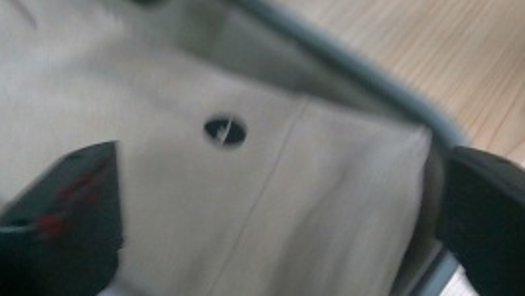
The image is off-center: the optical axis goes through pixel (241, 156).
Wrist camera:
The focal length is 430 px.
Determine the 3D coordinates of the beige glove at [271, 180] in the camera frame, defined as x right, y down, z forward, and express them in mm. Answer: (10, 8, 139)
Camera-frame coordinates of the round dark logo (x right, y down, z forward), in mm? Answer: (-6, -9, 148)
